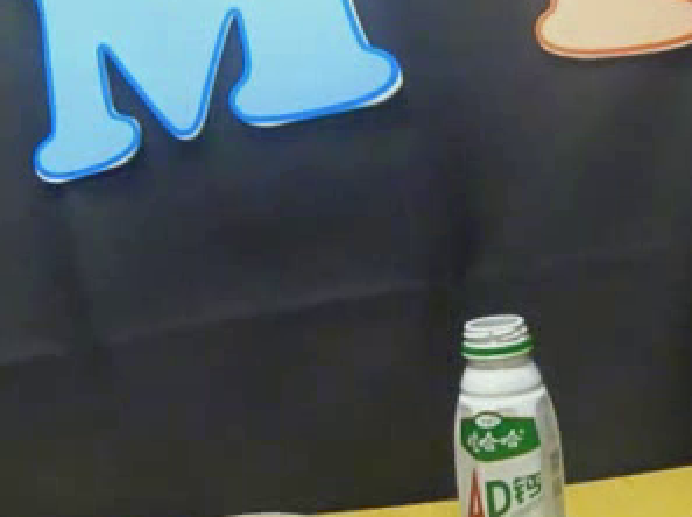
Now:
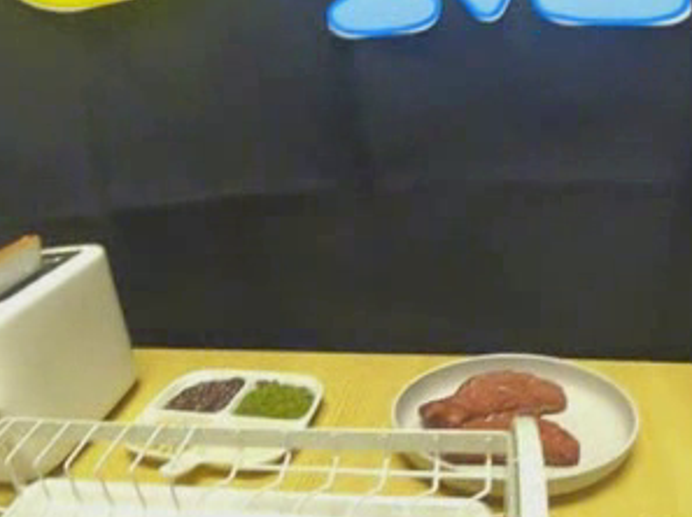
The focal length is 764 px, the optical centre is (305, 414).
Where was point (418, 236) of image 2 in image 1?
[142, 390]
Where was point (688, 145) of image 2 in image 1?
[423, 241]
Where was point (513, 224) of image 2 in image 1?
[241, 364]
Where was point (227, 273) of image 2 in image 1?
out of view
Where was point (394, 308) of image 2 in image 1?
[134, 473]
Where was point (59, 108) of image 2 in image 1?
out of view
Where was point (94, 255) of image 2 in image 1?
out of view
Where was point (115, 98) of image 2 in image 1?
out of view
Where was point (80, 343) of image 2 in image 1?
out of view
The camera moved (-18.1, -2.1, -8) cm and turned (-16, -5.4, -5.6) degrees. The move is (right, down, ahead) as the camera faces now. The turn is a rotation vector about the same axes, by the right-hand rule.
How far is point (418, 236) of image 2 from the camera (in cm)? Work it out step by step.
Same point in image 1: (142, 390)
Lens distortion: too large to triangulate
Depth by eye ≈ 72.6 cm
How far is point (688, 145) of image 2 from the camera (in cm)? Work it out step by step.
Same point in image 1: (423, 241)
Lens distortion: too large to triangulate
Depth by eye ≈ 59.9 cm
